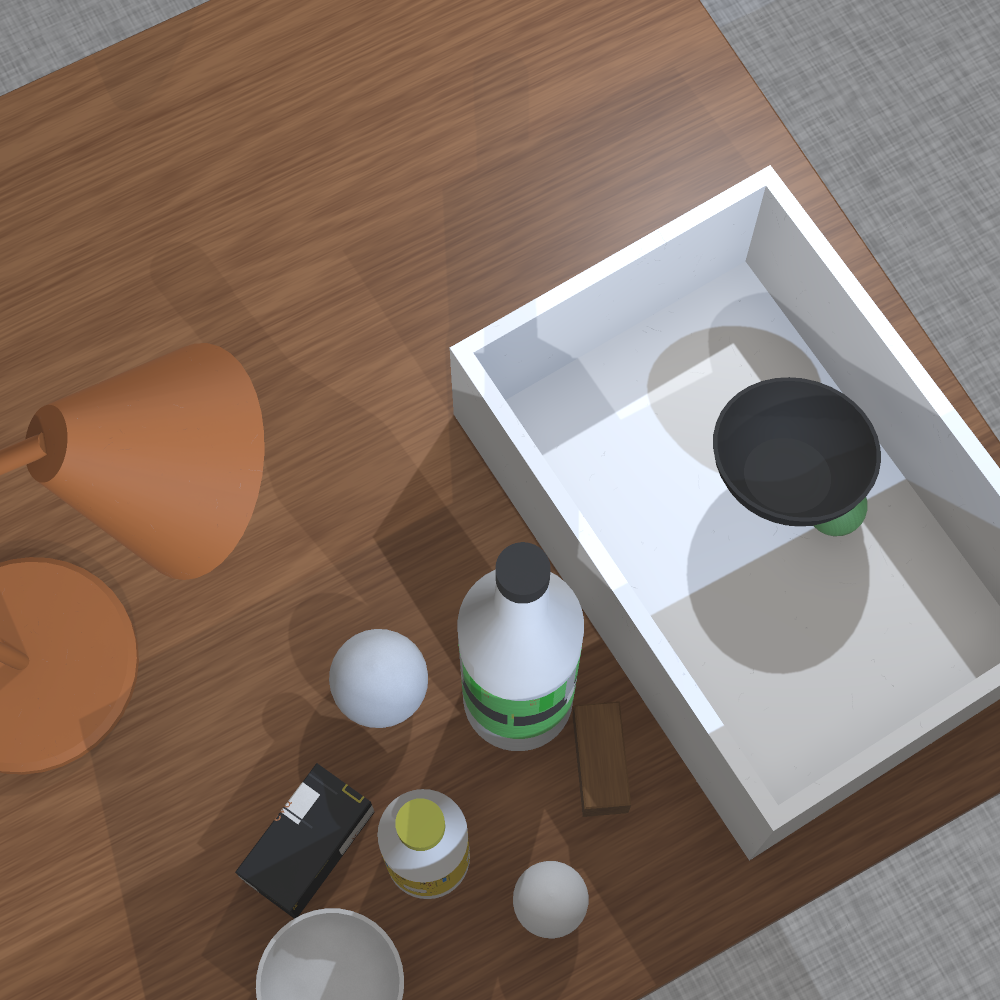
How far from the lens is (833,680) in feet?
4.325

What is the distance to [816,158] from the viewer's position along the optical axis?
251.2 cm

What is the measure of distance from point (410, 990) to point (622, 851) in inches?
6.61

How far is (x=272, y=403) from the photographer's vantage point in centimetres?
139.0

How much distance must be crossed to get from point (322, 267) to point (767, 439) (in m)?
0.357

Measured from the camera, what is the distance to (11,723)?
4.243 feet

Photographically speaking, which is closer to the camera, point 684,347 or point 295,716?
point 295,716

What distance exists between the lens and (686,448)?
1375mm

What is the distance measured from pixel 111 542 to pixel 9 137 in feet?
1.120

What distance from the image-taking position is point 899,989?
2.162 metres

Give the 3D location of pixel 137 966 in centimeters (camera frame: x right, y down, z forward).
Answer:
(-23.9, 30.8, 125.8)

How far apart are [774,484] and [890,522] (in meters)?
0.099

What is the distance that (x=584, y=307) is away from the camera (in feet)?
4.321

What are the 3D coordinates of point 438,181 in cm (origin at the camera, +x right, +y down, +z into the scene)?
(-4.7, -24.2, 144.9)

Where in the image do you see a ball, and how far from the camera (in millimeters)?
(378,678), 1254 millimeters

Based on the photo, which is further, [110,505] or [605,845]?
[605,845]

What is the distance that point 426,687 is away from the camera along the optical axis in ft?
4.209

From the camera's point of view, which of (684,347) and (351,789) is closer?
(351,789)
